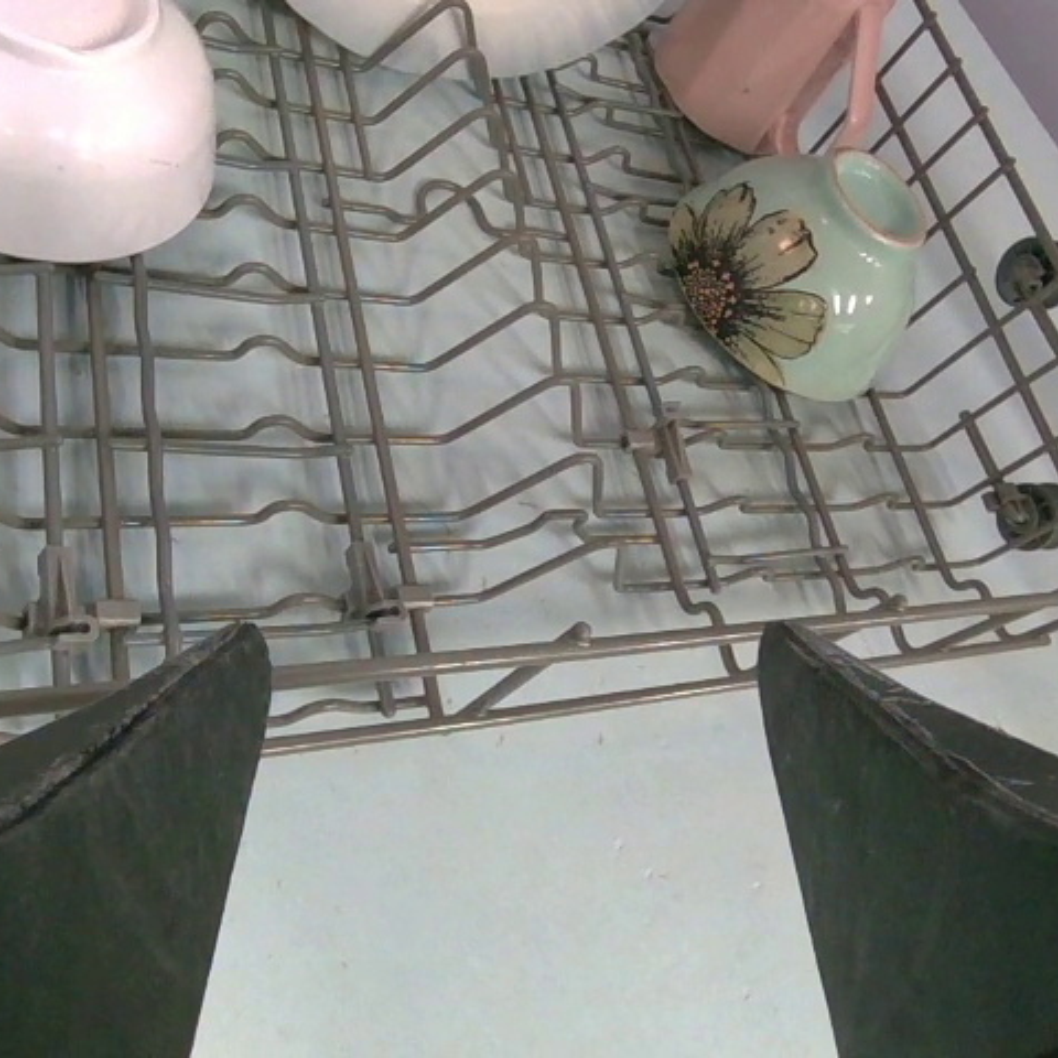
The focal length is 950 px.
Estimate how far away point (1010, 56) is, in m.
0.745
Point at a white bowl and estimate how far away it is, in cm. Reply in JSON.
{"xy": [16, 111], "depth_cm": 24.8}
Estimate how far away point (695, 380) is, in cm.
39.3
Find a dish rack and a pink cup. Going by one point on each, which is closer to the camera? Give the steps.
Dish rack: pixel (366, 424), depth ≈ 31.6 cm
Pink cup: pixel (750, 54), depth ≈ 42.9 cm
Compare the depths: 31.6 < 42.9
Closer to the camera: dish rack
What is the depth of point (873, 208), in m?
0.385
